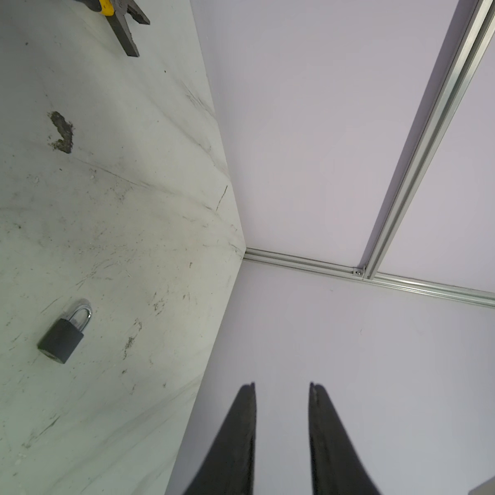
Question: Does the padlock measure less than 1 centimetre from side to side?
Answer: no

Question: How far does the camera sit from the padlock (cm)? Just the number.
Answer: 25.4

